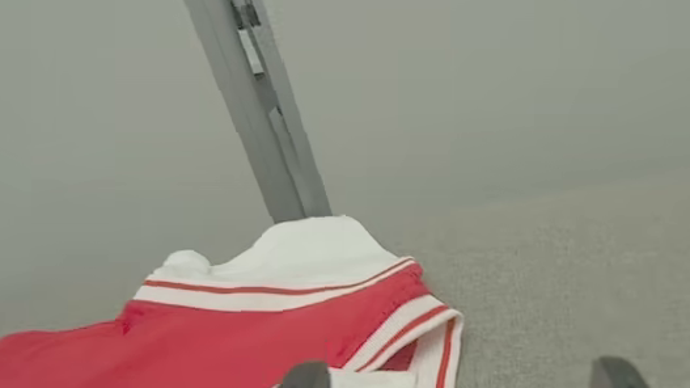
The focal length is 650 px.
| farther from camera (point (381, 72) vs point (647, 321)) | point (381, 72) |
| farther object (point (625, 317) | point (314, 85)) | point (314, 85) |
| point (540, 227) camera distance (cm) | 35.8 |
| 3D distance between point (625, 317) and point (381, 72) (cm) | 47.1 |
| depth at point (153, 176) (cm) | 77.8 |
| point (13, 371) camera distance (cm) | 34.4 |
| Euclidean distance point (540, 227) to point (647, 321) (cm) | 11.8 |
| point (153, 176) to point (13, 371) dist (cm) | 44.8 |
